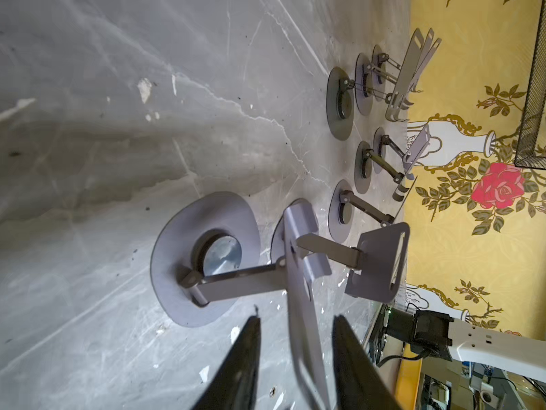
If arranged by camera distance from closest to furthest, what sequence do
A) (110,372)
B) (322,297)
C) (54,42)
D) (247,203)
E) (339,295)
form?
(54,42)
(110,372)
(247,203)
(322,297)
(339,295)

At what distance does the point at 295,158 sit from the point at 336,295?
21.7cm

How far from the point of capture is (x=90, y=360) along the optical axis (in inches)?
4.63

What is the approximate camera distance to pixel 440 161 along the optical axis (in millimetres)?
636

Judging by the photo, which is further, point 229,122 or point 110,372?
point 229,122

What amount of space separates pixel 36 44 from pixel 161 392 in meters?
0.171

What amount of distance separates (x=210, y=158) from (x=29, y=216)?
0.276 feet

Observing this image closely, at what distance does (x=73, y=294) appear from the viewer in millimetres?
110

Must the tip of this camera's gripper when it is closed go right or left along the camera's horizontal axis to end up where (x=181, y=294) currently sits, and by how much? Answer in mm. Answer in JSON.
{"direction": "left", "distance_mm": 65}

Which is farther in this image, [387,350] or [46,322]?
[387,350]

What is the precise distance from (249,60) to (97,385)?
199 millimetres

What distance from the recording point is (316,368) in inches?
3.98

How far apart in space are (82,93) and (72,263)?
2.71 inches

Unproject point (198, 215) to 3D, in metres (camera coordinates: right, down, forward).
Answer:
(-0.046, 0.006, 0.151)

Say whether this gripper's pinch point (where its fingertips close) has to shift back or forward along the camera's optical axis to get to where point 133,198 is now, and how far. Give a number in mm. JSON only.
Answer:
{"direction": "forward", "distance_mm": 27}

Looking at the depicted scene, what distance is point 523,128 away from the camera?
1.574ft

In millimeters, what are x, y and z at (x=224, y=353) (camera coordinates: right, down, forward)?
(-36, 106, 181)

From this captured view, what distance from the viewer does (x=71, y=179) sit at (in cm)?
10.5

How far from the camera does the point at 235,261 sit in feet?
0.589

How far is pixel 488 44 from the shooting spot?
49.4cm

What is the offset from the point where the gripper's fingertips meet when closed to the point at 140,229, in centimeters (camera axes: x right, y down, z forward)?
(-7.8, -3.6, 3.1)

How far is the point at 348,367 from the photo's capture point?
66 millimetres

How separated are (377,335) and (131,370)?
53.4cm

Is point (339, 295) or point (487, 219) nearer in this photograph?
point (339, 295)

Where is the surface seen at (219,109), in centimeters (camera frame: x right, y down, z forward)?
(-3.5, -6.0, 15.5)

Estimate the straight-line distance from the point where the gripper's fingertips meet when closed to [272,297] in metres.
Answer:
0.128

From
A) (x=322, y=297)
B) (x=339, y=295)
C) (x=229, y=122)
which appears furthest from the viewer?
(x=339, y=295)
